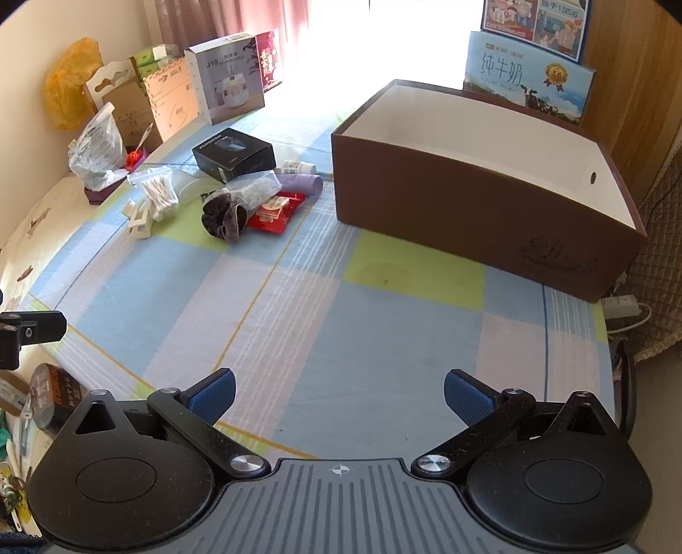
Estimate the camera's range to the lilac tube near (304,183). (Unit: cm)
Answer:
About 39.6 cm
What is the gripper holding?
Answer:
Nothing
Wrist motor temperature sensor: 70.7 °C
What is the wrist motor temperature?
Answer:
The wrist motor temperature is 70.7 °C.
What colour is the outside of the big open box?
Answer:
Brown
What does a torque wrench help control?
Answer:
How tightly a fastener is turned
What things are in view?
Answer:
Table, tablecloth, open box, cartons, cotton swabs, plastic bags, curtain, gripper
